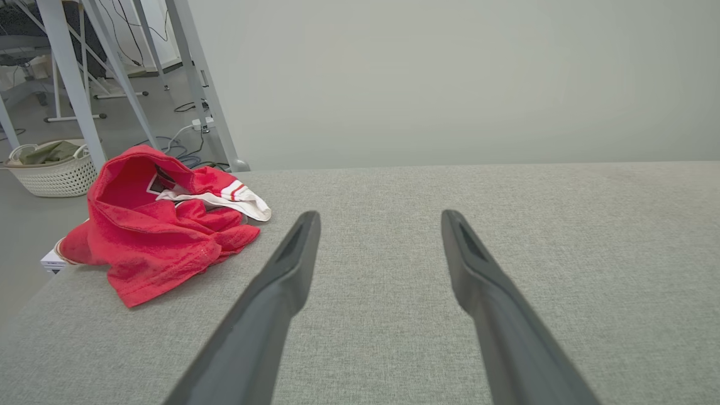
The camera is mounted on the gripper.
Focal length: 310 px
Input: delta depth the surface at 168,73 vs the surface at 37,297?
Output: 215.9 cm
Input: delta depth the white basket at 52,169 vs the surface at 57,56?
Output: 24.1 cm
Input: delta depth the surface at 310,1 vs the surface at 256,297?
Output: 45.6 cm
Input: delta depth the surface at 202,134 vs the surface at 402,208?
Output: 114.5 cm
